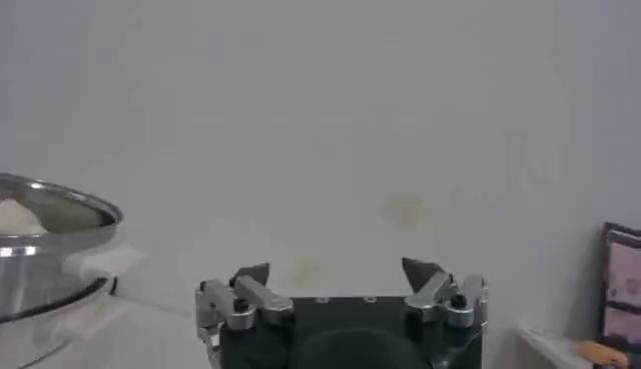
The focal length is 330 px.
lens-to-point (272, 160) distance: 64.7cm
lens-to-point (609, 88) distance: 65.2cm
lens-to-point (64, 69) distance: 63.2cm
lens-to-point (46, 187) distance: 46.1cm
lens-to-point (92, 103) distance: 63.5cm
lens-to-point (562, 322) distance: 66.9cm
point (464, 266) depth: 66.4cm
